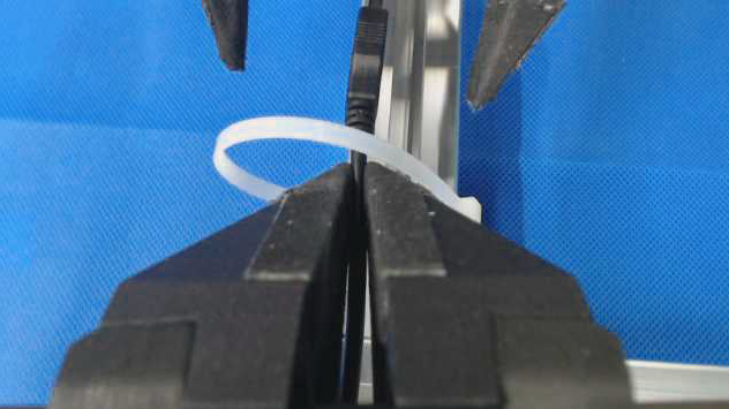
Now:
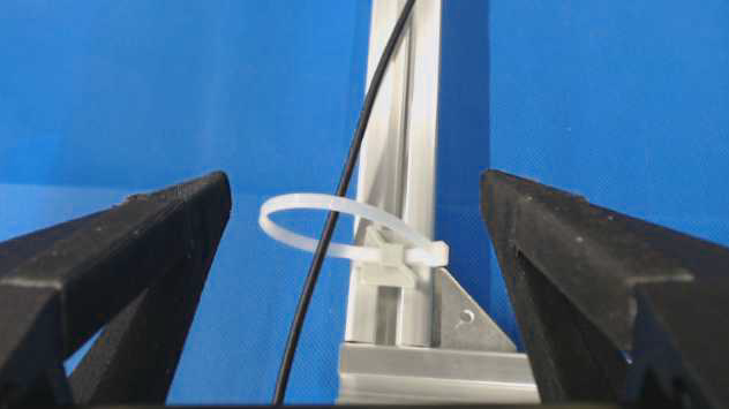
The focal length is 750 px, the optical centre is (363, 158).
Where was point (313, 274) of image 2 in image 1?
hidden
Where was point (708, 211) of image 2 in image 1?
out of view
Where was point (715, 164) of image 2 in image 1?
out of view
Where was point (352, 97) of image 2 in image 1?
[343, 9]
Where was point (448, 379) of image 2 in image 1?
hidden
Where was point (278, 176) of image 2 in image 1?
[243, 108]
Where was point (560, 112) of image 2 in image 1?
[612, 37]
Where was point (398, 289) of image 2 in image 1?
hidden
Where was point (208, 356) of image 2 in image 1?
hidden
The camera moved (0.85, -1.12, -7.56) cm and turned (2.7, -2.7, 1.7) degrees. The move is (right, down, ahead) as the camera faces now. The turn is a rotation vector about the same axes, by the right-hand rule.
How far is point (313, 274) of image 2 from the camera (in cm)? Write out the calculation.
Match in image 1: hidden, so can't triangulate
Estimated depth ≈ 28.0 cm
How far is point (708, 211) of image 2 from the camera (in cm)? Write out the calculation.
Match in image 1: out of view, so can't triangulate
Estimated depth ≈ 29.6 cm
